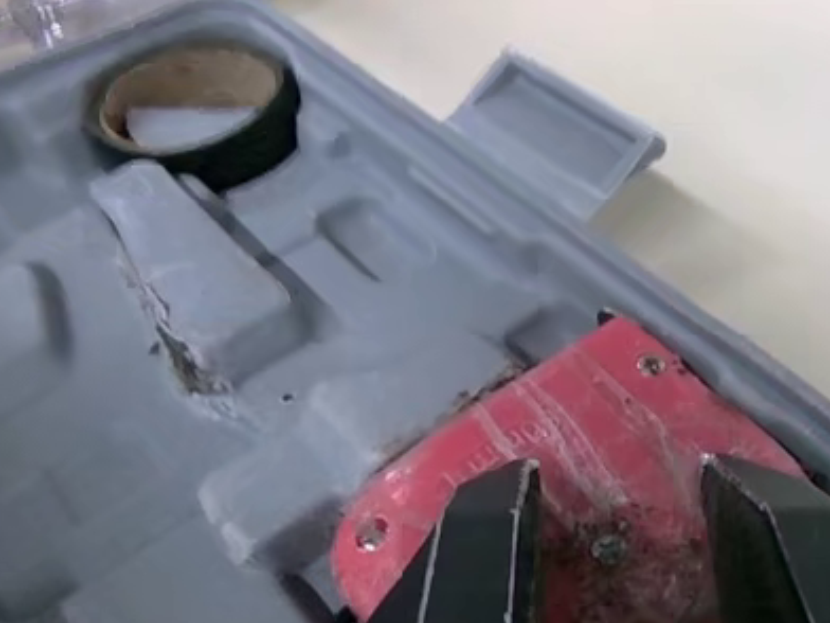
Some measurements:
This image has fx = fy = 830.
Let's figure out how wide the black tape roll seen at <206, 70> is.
0.045 meters.

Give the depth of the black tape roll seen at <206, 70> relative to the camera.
0.185 meters.

